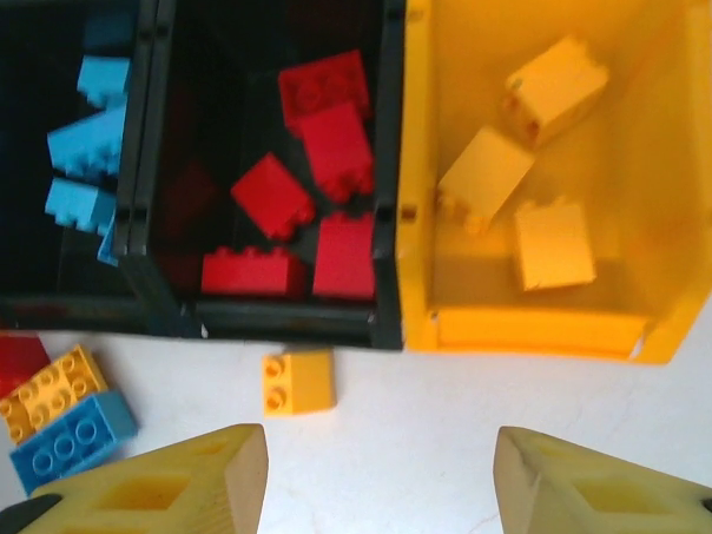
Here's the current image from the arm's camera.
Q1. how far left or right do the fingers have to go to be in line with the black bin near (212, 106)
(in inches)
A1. That's 3.7 in to the left.

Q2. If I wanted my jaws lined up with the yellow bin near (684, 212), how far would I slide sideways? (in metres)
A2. I'd say 0.120 m to the right.

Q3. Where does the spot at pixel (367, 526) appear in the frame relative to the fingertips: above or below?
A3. In the frame, the spot at pixel (367, 526) is below the fingertips.

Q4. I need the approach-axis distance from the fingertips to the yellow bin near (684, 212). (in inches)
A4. Close to 4.2 in.

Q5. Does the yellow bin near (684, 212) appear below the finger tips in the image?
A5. No.

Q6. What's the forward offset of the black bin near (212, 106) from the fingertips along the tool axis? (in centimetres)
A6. Looks like 20.2 cm.

